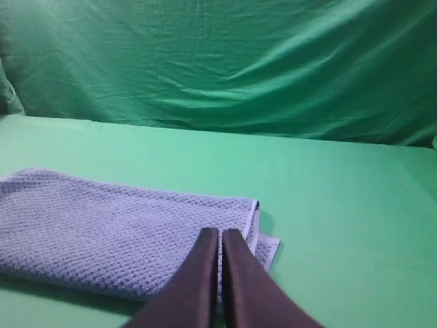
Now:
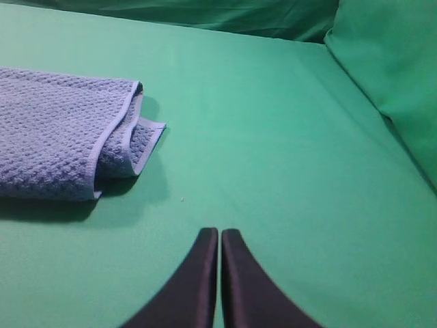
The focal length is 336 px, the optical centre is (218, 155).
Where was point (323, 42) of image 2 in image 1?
[431, 145]
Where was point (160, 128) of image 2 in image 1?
[276, 244]
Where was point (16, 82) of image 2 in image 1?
[167, 203]
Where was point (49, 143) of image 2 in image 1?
hidden
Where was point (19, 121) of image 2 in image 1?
[172, 240]
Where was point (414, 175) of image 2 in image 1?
out of view
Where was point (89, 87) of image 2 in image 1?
[219, 205]
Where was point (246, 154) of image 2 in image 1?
[357, 274]
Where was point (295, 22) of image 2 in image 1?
[399, 128]
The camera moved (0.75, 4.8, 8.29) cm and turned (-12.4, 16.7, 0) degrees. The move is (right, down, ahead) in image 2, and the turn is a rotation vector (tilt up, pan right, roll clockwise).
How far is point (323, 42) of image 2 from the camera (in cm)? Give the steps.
In image 1: (431, 145)
Lens distortion: small
Corrected for the turn = (431, 145) rotated by (12.4, -16.7, 0) degrees = (316, 76)
Parallax in y = 76 − 42 = 34 px
Pixels from centre = 76 − 155 = -79 px
Depth = (focal length × move down − pixels from centre × move ahead) / parallax = (336 × 4.8 − (-79) × 8.29) / 34 = (1612.8 − (-654.91)) / 34 = 2267.71 / 34 = 66.7 cm
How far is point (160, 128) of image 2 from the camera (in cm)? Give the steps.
In image 1: (276, 244)
Lens distortion: small
Corrected for the turn = (276, 244) rotated by (12.4, -16.7, 0) degrees = (177, 168)
Parallax in y = 168 − 128 = 40 px
Pixels from centre = 168 − 155 = 13 px
Depth = (focal length × move down − pixels from centre × move ahead) / parallax = (336 × 4.8 − 13 × 8.29) / 40 = (1612.8 − 107.77) / 40 = 1505.03 / 40 = 37.6 cm
